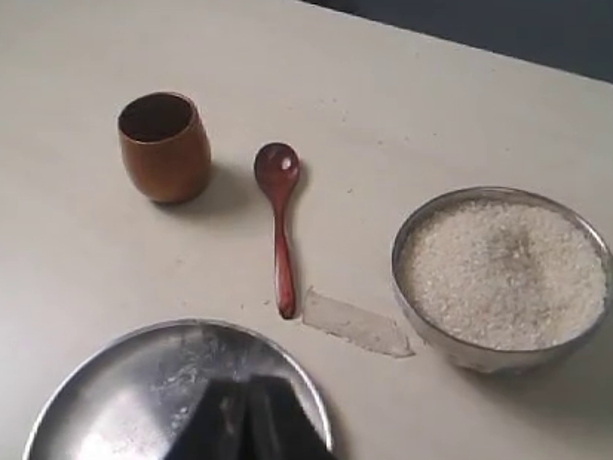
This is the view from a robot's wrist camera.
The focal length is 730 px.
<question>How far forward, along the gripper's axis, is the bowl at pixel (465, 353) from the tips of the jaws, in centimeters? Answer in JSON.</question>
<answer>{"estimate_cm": 29.4}</answer>
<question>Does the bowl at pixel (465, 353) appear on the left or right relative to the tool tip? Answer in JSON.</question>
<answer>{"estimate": "right"}</answer>
